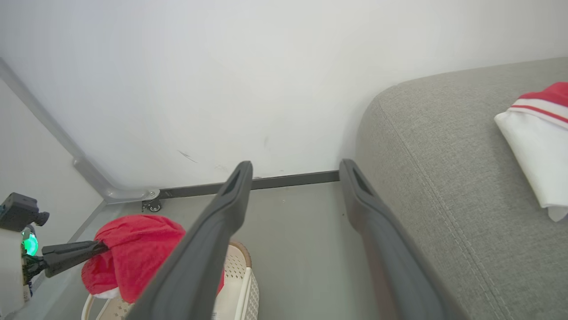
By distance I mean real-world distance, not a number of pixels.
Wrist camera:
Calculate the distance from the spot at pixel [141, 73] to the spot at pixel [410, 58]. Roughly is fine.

About 59 cm.

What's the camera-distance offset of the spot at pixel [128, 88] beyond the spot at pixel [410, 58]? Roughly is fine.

About 9 cm.

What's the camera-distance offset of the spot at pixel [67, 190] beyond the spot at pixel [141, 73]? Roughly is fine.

About 12 cm.

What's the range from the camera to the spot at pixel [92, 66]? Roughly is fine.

About 50 cm.

